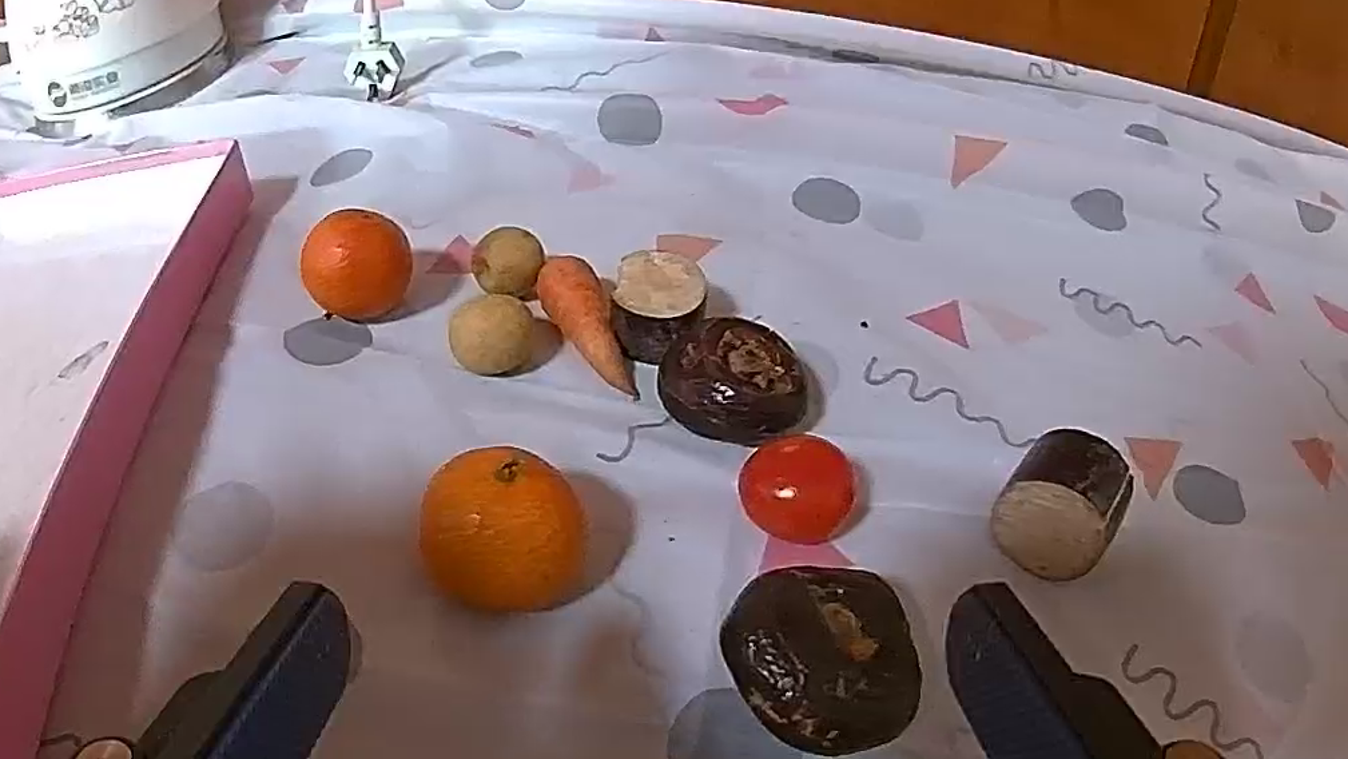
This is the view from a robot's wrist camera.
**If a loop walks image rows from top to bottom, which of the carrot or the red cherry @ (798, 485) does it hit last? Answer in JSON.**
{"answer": "the red cherry"}

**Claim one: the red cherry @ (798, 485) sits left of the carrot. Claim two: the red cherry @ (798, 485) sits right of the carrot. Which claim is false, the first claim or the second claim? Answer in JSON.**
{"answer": "the first claim"}

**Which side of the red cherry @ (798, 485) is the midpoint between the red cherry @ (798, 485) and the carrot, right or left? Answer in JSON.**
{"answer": "left"}

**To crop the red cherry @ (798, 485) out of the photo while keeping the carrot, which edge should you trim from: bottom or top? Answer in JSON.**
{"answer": "bottom"}

